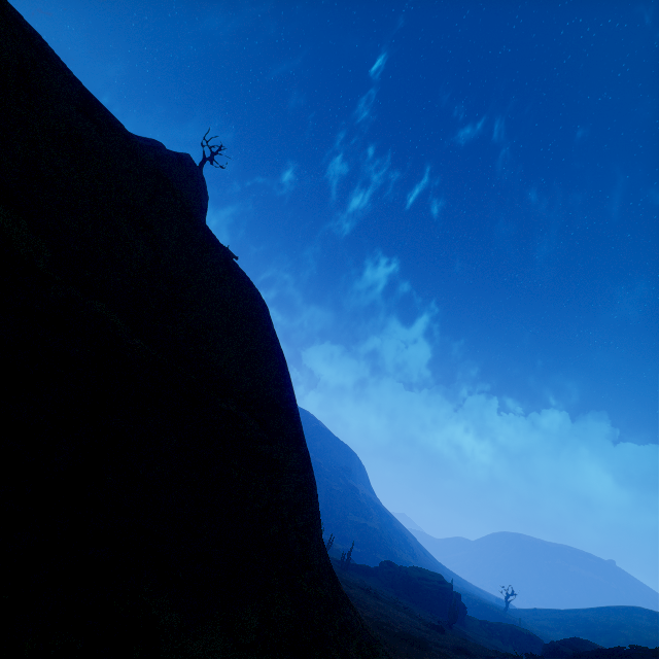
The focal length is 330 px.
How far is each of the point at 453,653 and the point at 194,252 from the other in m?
29.9

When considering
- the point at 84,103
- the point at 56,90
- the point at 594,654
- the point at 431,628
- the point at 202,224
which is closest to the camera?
the point at 56,90

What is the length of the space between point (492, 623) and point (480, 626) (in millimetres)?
2547

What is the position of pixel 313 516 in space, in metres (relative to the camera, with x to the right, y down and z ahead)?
(-0.57, 6.63, 11.70)

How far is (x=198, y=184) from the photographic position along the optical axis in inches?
899

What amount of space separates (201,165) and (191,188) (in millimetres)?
6697

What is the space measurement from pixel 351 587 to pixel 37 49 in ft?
133

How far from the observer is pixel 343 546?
79.7 metres

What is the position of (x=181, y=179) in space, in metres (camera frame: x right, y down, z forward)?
(-9.47, -9.61, 21.12)

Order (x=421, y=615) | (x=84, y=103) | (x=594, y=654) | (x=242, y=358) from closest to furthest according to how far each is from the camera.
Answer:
(x=84, y=103) → (x=242, y=358) → (x=594, y=654) → (x=421, y=615)

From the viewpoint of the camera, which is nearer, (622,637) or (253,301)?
(253,301)

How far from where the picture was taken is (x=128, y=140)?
11633 millimetres

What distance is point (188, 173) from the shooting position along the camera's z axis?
22250mm

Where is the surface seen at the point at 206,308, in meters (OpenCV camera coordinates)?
(-5.06, -0.87, 13.55)

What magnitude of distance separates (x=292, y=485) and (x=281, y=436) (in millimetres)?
1857

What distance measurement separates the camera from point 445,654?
20828mm

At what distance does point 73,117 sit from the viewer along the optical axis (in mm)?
9133

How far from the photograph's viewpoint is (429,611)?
161ft

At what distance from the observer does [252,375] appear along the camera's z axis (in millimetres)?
13648

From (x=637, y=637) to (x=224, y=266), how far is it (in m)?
110

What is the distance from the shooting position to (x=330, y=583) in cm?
1024

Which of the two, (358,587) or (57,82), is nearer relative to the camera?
(57,82)

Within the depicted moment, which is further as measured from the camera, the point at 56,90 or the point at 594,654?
the point at 594,654
